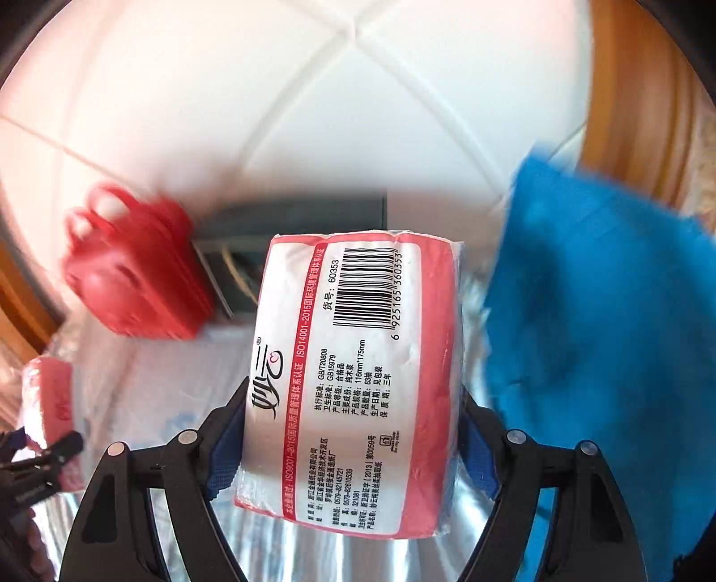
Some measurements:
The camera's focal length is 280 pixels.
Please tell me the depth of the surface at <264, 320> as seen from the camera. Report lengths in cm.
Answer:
About 9.6 cm
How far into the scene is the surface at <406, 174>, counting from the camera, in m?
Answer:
About 0.443 m
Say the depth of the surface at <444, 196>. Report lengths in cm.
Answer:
About 47.7 cm
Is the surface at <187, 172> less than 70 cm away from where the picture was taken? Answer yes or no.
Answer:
Yes
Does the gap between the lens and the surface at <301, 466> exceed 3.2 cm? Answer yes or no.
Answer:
Yes
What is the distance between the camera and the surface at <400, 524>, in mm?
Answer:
About 67 mm
